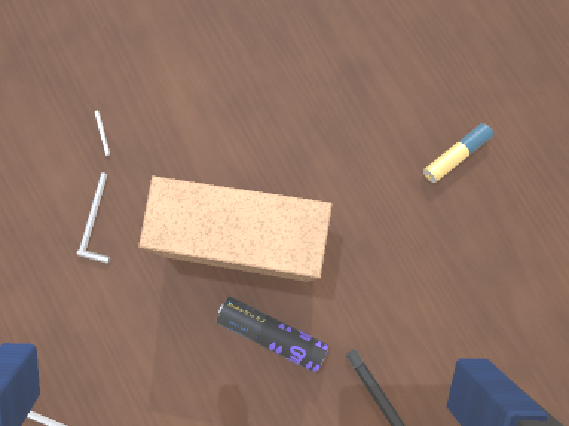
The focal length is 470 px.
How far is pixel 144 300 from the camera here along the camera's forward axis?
28.4cm

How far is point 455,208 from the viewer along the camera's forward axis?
0.303 m

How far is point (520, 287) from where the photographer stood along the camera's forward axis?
29.7 centimetres

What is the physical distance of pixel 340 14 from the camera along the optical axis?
12.67 inches

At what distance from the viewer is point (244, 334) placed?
26.9 cm

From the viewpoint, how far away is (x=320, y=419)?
10.90 inches

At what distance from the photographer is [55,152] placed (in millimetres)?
297

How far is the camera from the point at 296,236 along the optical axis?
227 mm

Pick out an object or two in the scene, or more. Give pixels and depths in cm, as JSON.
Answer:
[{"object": "hex key", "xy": [89, 224], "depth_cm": 28.6}, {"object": "pencil", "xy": [394, 420], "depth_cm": 27.3}, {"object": "box", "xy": [235, 229], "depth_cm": 22.6}, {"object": "battery", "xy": [272, 334], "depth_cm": 26.6}]
